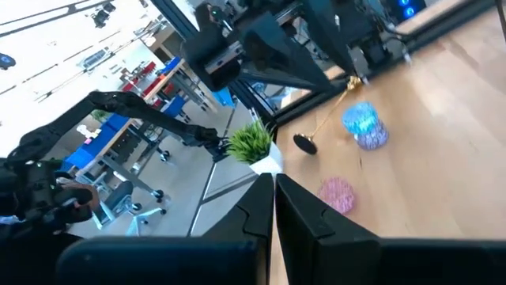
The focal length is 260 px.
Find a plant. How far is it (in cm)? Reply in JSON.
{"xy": [251, 138], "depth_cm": 61.4}
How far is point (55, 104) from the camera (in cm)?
422.9
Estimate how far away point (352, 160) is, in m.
0.523
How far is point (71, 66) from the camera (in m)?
4.332
